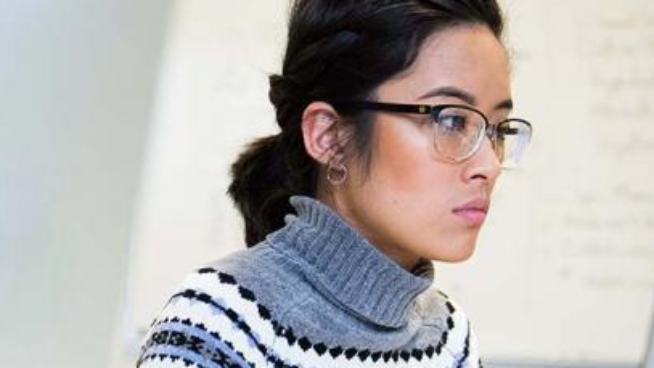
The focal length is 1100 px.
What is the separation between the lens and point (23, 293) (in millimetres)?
248

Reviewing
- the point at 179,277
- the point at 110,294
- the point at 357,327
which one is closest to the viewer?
the point at 110,294

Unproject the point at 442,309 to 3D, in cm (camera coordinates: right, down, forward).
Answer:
(12, 12, 109)

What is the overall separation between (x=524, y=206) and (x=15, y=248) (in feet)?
7.57

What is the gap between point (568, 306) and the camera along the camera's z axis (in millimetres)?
2489

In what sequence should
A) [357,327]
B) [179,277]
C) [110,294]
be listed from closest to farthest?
[110,294], [357,327], [179,277]

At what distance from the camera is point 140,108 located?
0.25 metres

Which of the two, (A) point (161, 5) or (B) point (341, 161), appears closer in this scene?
(A) point (161, 5)

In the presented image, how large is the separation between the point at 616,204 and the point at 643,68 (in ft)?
1.03

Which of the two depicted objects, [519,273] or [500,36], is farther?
[519,273]

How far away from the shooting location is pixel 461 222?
0.94 metres

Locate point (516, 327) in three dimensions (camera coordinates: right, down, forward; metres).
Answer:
(0.43, 0.32, 2.49)

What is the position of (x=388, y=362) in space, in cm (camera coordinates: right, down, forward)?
(5, 16, 96)

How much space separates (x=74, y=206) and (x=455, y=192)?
726mm

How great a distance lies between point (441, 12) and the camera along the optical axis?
1008mm

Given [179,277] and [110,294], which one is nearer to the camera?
[110,294]

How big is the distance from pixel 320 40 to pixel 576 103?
1555mm

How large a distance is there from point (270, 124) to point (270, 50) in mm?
163

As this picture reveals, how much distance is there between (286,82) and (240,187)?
127 millimetres

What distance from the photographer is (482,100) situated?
3.17ft

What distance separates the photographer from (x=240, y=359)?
0.85 meters

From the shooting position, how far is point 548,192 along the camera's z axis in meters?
2.49

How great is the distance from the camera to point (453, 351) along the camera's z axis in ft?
3.44
